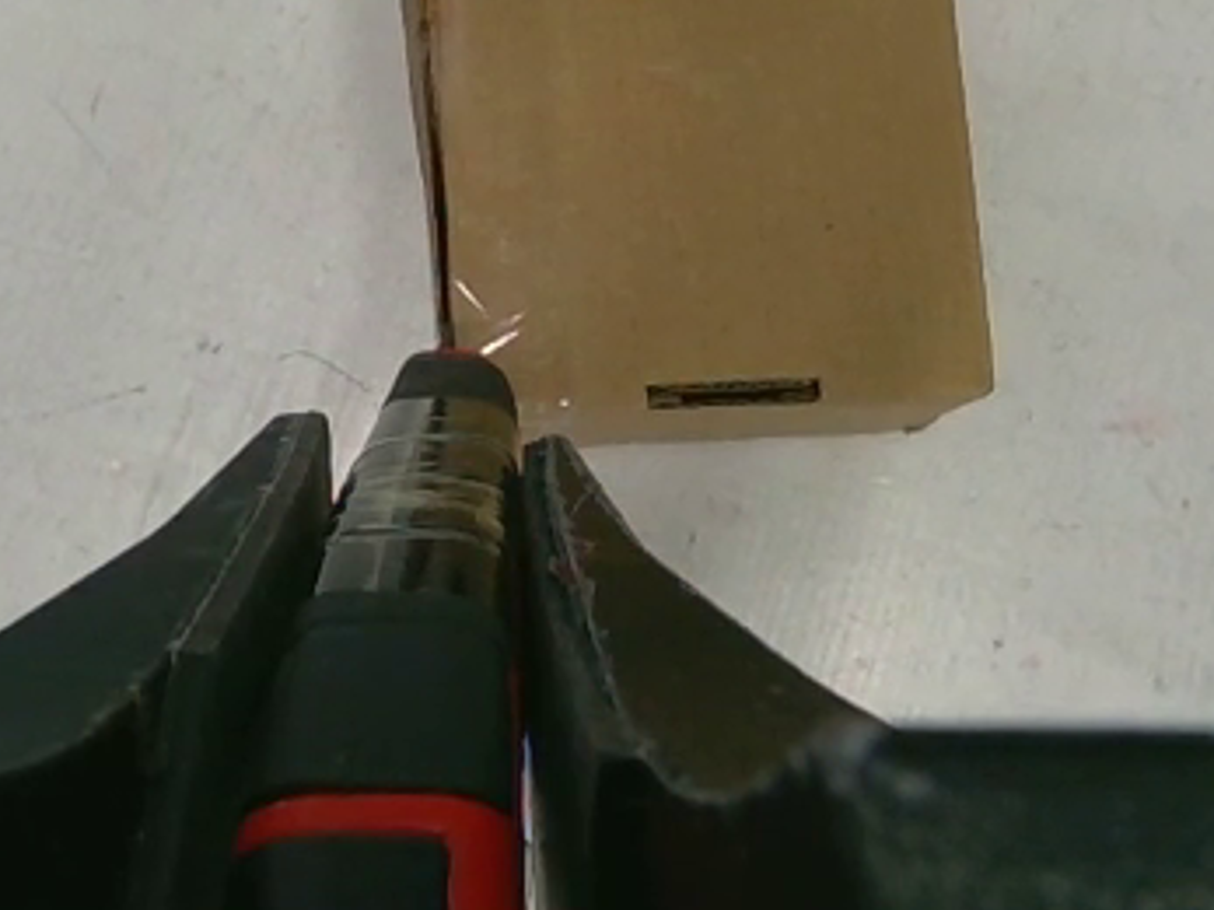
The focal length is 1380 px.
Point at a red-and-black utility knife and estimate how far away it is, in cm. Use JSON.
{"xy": [379, 848], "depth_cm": 8.0}
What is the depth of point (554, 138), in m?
0.243
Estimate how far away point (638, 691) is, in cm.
8.0
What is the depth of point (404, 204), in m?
0.293
